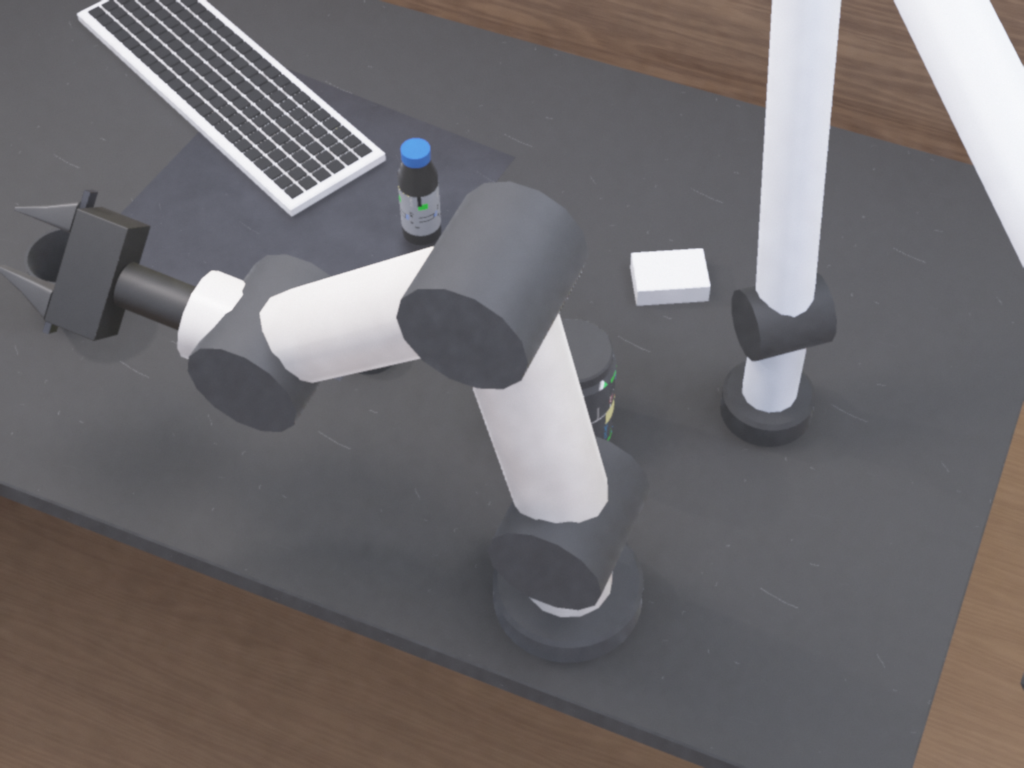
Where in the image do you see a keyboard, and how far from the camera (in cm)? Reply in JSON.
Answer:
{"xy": [236, 97], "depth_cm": 187.9}

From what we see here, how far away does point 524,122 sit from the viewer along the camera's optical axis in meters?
1.873

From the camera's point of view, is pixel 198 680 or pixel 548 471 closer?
pixel 548 471

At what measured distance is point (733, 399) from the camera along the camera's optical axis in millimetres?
1585

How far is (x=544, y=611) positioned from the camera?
1.445 meters

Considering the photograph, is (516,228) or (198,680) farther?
(198,680)

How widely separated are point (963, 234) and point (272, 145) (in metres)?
0.762

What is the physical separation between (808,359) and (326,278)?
0.538 metres

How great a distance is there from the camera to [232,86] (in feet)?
6.215

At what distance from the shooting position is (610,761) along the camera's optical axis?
2.104 metres

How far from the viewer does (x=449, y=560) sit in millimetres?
1519

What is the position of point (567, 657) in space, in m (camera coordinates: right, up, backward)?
(0.049, -0.240, -1.441)

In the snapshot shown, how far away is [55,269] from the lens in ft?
5.532

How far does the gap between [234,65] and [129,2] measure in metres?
0.180

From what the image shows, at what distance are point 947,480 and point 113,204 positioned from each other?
931 millimetres

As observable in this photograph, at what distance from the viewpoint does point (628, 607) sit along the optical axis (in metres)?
1.446

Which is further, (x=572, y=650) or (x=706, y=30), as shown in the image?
(x=706, y=30)

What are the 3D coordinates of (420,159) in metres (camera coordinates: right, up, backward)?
(-0.093, 0.228, -1.667)
